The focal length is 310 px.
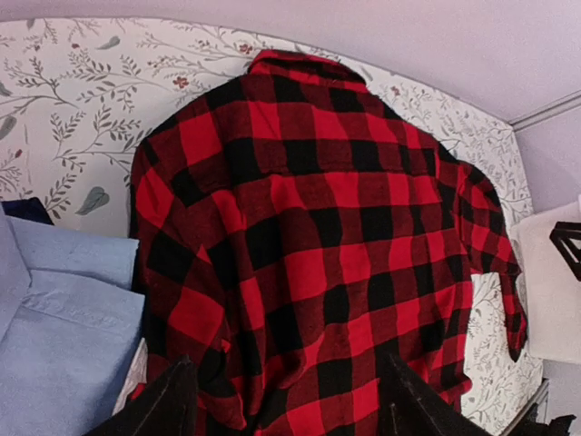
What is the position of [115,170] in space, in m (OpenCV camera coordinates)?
(-0.148, -0.037, 0.237)

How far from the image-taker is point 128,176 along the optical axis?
0.790 feet

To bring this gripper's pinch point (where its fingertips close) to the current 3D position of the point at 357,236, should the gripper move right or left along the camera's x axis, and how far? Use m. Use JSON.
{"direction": "right", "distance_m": 0.072}

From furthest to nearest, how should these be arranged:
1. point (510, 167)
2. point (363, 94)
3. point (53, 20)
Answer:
point (510, 167) > point (363, 94) > point (53, 20)

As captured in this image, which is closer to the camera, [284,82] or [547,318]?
[284,82]

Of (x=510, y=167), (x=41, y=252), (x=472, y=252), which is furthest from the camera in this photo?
(x=510, y=167)

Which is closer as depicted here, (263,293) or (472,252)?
(263,293)

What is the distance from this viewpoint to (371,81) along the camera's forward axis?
40.5cm

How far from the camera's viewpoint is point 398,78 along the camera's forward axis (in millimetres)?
438

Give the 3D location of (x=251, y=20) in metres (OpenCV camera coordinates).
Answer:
(-0.044, -0.234, 0.323)

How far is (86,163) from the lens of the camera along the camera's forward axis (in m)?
0.225

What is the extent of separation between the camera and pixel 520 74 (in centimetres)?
44.7

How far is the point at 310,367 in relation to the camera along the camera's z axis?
0.275 meters

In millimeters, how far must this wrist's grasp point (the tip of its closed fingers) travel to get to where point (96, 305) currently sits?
115

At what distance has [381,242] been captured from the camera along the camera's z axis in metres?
0.335

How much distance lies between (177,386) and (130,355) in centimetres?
10.9

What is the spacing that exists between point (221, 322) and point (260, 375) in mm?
62

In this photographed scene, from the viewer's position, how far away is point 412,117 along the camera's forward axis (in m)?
0.431

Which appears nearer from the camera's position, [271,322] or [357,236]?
[271,322]

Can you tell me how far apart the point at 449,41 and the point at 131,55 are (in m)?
0.432

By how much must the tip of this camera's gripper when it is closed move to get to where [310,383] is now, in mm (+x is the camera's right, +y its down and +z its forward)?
(23, 115, 178)

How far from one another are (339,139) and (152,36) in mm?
234

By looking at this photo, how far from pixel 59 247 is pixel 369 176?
29.7 cm

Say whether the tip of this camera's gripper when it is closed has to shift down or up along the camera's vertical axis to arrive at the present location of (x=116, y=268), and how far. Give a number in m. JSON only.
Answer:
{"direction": "up", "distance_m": 0.020}

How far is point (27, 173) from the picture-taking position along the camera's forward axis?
19.8 cm

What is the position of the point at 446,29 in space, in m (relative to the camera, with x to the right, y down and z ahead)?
(0.226, -0.263, 0.348)

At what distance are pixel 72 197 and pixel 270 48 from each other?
27.2 cm
